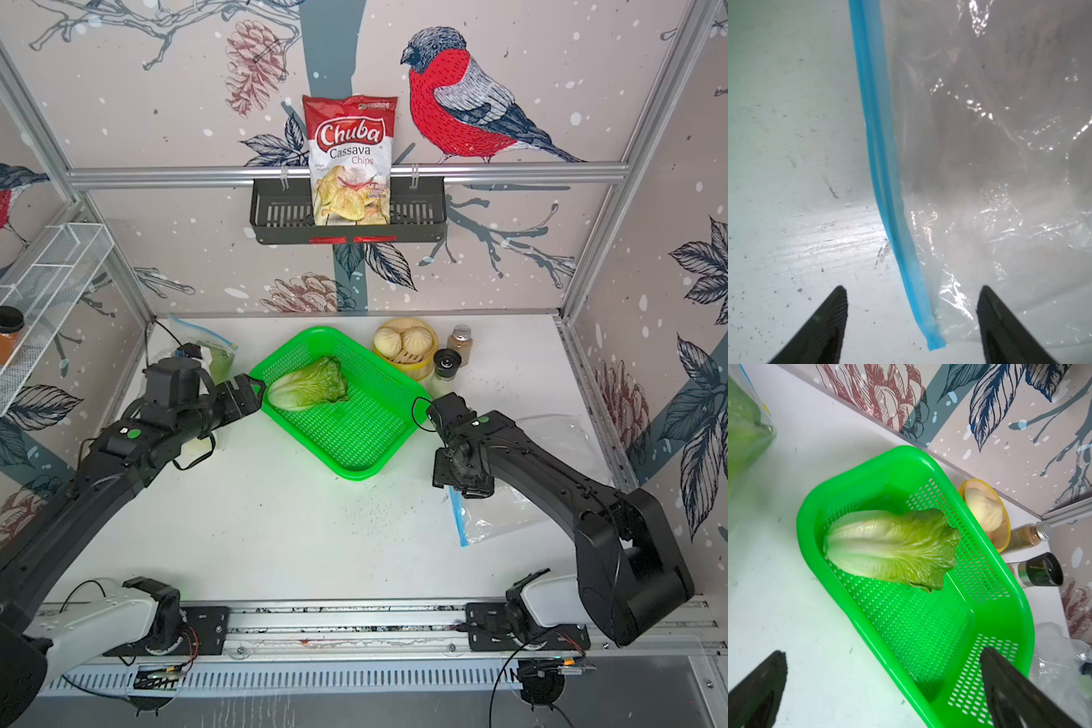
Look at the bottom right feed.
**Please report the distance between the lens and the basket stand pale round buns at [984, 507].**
About 39.8cm from the camera.

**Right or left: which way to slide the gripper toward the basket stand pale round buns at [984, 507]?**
Easy: right.

